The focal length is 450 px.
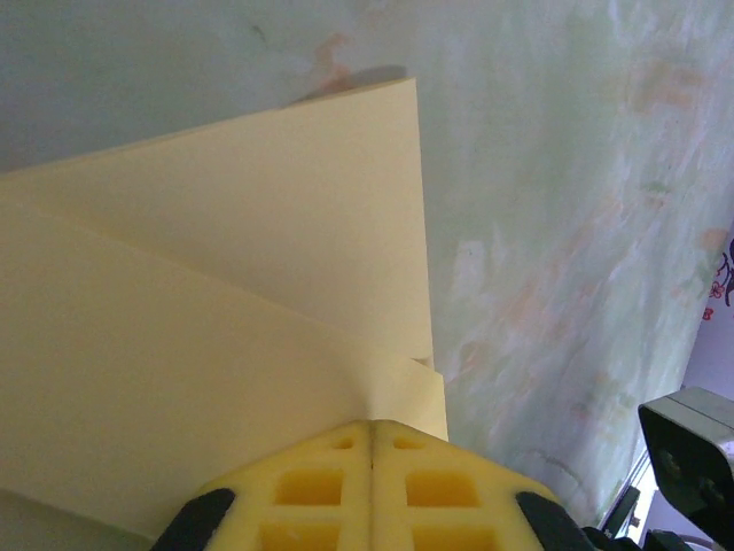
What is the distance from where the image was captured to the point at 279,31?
0.057 meters

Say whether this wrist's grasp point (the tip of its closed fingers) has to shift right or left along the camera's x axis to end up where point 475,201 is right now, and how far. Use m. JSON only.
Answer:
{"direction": "right", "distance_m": 0.023}

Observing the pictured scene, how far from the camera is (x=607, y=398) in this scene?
259 mm

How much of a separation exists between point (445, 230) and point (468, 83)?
2.9 centimetres

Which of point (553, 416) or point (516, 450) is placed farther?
point (553, 416)

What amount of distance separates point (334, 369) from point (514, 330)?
0.074 meters

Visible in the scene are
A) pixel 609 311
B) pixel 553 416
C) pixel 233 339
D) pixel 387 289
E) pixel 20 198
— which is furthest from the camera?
pixel 609 311

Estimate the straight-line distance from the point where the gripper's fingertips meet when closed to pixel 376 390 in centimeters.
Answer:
0.7

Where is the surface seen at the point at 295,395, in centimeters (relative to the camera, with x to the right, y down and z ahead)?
(-1.2, 2.0, 7.6)

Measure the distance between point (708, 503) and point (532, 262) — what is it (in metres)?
0.114

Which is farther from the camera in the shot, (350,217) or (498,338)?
(498,338)

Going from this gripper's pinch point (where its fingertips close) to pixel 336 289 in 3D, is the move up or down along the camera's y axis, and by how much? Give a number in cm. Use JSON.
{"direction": "up", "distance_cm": 2.7}

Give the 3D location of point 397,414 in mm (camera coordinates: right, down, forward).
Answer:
(7, 31, 100)

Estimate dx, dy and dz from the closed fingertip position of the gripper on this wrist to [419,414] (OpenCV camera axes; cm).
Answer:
(1.1, 0.4, 1.2)

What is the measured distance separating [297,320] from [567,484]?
9.21 inches

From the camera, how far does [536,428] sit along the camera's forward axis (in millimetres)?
177

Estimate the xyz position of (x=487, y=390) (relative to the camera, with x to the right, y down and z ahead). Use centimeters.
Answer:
(3.6, 3.4, 13.4)

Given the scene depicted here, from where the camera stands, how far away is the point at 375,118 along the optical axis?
73mm

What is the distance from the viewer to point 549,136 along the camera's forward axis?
0.389ft

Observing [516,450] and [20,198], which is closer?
[20,198]

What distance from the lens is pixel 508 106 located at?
3.95 inches

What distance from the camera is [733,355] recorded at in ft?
1.774

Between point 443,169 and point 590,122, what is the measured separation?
74mm

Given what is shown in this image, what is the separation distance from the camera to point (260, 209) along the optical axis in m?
0.062

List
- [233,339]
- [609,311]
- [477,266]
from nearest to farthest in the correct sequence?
[233,339] → [477,266] → [609,311]

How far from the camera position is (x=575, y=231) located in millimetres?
151

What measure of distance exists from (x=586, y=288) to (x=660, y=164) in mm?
80
